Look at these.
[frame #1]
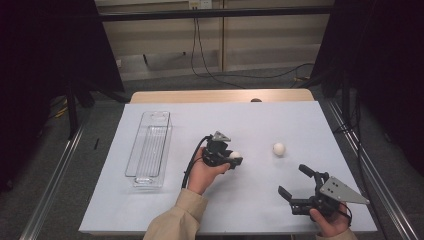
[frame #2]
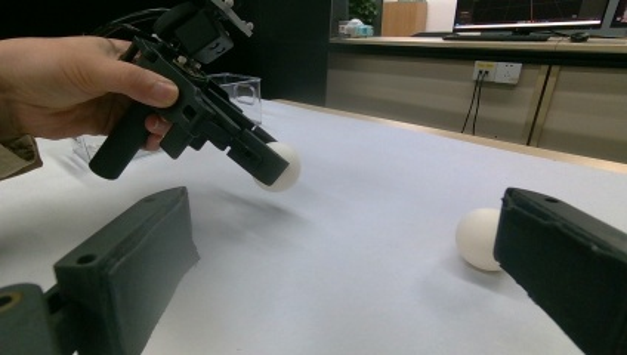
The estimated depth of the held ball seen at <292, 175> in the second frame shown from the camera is 24.5 cm.
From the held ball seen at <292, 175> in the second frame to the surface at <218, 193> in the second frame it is 10.5 cm.
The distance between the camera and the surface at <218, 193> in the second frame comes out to 31.5 cm.
